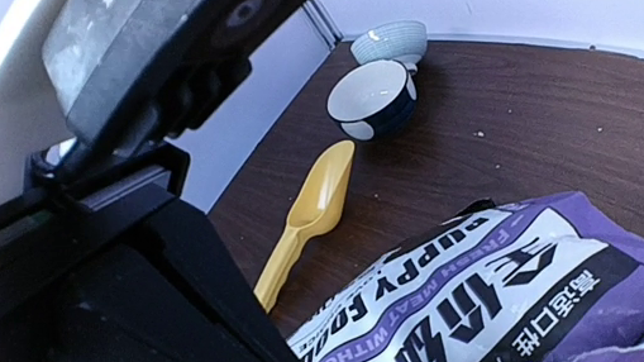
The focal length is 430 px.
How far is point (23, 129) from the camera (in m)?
0.068
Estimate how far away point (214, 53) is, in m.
0.066
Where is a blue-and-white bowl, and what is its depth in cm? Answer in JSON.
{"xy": [373, 101], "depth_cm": 49.0}
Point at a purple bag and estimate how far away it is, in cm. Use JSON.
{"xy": [511, 320], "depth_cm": 13.9}
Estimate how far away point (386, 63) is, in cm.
51.8
